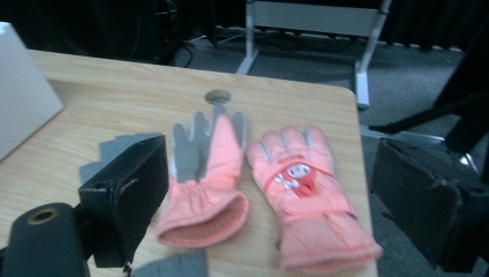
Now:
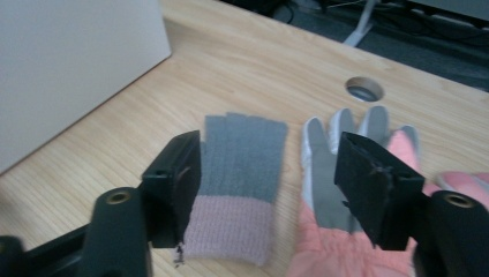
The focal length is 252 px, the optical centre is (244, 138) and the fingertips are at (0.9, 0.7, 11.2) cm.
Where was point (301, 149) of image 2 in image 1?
[171, 145]
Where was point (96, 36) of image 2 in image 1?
out of view
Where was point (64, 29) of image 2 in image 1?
out of view
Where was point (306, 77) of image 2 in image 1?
[176, 99]
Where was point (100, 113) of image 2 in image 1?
[4, 166]
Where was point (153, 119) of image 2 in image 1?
[55, 157]
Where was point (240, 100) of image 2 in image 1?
[126, 127]
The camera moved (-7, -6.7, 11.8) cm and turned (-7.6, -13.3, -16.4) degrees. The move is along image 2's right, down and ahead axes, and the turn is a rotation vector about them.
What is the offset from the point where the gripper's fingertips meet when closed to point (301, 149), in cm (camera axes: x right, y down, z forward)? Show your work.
In image 1: (171, 145)
Lens distortion: small
With the camera's turn undone = (171, 145) rotated by (7.6, 13.3, 16.4) degrees = (236, 100)
Shift in x = 236 - 301 = -65 px
Pixels from centre = 236 - 244 = -8 px
Depth = (focal length * move right - pixels from centre * move ahead) / shift = (252 * (-7) - (-8) * 11.8) / (-65) = (-1764 - (-94.4)) / (-65) = -1669.6 / (-65) = 25.7 cm
Right of the camera = (x - centre x) * depth / focal length = (301 - 244) * 25.7 / 252 = 5.8 cm
Down from the camera = (y - centre y) * depth / focal length = (149 - 138) * 25.7 / 252 = 1.1 cm
From the fingertips = (right, down, depth) - fingertips = (5.8, 1.1, 25.7) - (0.9, 0.7, 11.2) = (4.9, 0.4, 14.5) cm
Would closing now pinch that exact spot? no
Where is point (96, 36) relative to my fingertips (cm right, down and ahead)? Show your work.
In image 1: out of view, so can't triangulate
Estimated depth ≈ 26.6 cm
Right of the camera ≈ -15.8 cm
Down from the camera ≈ -10.9 cm
From the fingertips = (right, down, depth) - fingertips = (-15.8, -10.9, 26.6) - (0.9, 0.7, 11.2) = (-16.7, -11.6, 15.4) cm
Would closing now pinch that exact spot? no
